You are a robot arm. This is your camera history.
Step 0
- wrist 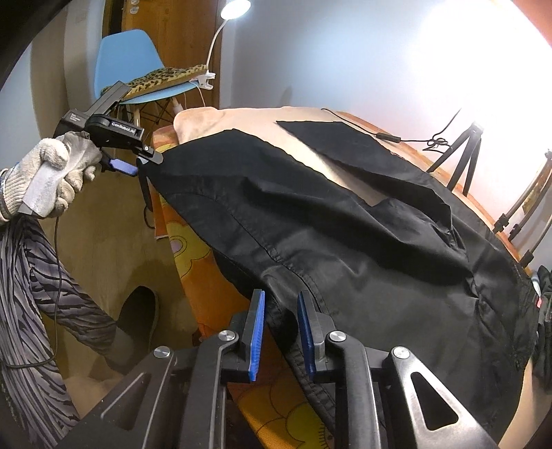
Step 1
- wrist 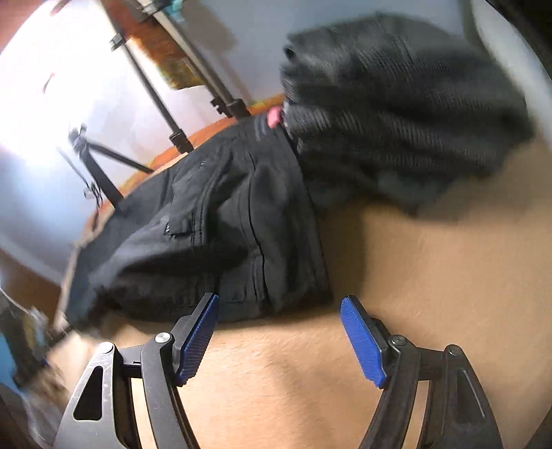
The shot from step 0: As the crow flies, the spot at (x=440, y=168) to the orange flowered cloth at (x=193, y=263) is 55.8 cm.
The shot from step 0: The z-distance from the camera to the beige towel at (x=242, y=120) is 38.9 cm.
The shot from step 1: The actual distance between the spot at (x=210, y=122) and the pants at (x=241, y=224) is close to 30.6 cm.
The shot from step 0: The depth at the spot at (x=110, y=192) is 75.0 cm.
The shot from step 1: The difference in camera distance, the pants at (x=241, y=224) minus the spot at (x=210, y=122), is -20.4 cm.
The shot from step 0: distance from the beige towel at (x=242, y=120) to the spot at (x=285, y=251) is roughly 34.6 cm
